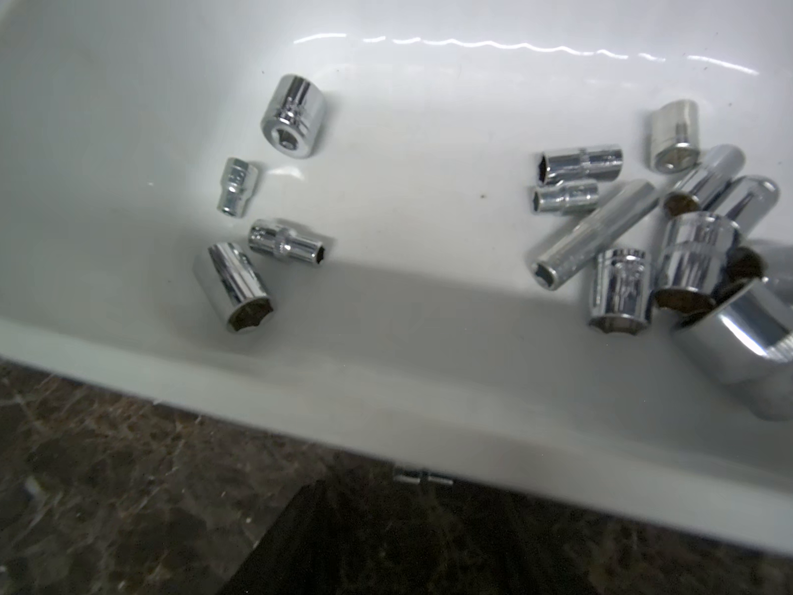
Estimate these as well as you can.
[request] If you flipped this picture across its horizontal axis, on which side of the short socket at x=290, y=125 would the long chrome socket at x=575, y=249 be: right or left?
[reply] Right
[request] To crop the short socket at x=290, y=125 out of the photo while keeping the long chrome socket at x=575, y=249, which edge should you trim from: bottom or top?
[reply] Top
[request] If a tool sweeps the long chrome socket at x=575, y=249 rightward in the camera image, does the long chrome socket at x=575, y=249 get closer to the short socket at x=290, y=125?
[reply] No
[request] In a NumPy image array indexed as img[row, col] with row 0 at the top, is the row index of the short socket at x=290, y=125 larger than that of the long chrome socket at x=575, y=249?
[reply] No
